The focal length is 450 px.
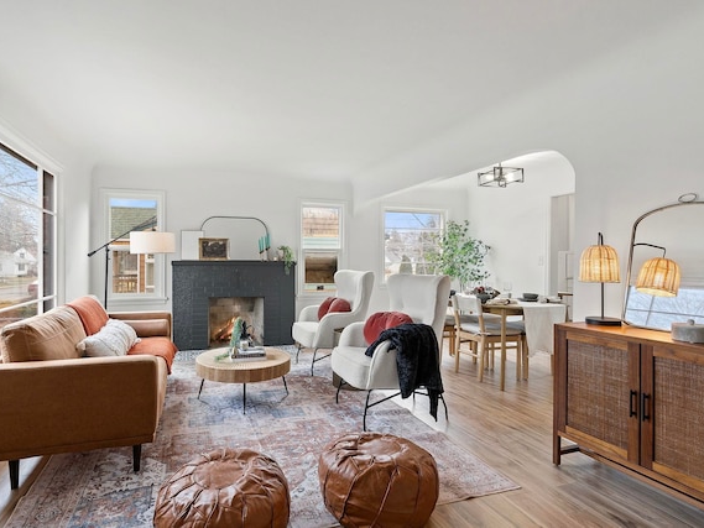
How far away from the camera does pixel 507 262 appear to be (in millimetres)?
6717

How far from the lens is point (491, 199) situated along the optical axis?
7.04 meters

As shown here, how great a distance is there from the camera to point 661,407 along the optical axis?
84.2 inches

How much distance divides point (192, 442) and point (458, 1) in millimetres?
2981

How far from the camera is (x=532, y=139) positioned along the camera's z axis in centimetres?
343

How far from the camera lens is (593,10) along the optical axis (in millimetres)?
2210

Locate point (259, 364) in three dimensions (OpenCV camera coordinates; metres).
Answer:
(-0.72, 0.78, 3.50)

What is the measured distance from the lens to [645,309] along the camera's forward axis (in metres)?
2.59

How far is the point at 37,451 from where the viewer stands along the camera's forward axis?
2317 millimetres

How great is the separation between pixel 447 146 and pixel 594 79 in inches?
66.1

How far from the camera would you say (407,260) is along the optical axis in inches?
279

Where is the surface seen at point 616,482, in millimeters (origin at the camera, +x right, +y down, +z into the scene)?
(1444, 1195, 2457)

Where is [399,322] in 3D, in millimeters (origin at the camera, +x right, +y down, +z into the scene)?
(373, 462, 3574)

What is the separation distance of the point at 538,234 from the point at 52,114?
565 centimetres

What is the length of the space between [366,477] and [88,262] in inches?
199

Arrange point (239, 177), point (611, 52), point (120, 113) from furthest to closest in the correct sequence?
point (239, 177) > point (120, 113) > point (611, 52)

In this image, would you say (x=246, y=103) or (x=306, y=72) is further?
(x=246, y=103)

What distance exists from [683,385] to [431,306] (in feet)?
5.93

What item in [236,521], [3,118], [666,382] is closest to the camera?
[236,521]

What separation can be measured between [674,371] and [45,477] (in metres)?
3.25

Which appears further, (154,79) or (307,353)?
(307,353)

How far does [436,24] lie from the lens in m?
2.37

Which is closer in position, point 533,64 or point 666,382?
point 666,382
